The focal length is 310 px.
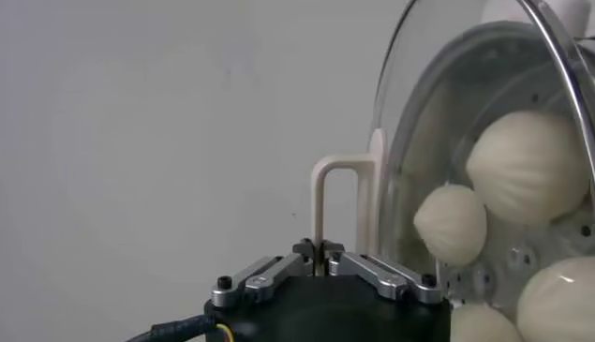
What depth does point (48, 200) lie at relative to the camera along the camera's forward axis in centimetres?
54.7

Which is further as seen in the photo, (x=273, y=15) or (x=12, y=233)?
(x=12, y=233)

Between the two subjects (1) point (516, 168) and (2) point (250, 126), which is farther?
(2) point (250, 126)

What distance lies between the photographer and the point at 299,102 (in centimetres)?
51.5

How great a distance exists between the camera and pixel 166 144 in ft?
1.740

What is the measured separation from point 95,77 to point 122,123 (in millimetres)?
86

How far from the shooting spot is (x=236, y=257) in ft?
1.839

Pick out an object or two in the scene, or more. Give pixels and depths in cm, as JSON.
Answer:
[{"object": "steamed baozi", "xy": [528, 164], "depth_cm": 19.1}]

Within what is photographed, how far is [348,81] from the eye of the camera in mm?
508

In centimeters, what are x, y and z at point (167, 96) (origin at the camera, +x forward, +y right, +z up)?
(51.8, -21.8, 12.5)

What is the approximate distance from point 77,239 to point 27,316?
183 mm

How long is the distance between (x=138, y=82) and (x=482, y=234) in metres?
0.536

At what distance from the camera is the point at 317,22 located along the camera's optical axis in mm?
494

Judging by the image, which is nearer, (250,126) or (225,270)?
(250,126)

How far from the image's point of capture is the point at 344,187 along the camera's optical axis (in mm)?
537

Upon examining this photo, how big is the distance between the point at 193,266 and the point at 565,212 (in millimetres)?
540

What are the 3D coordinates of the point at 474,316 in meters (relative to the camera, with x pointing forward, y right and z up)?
(0.238, 0.140, -0.115)

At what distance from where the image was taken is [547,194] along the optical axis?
7.39 inches
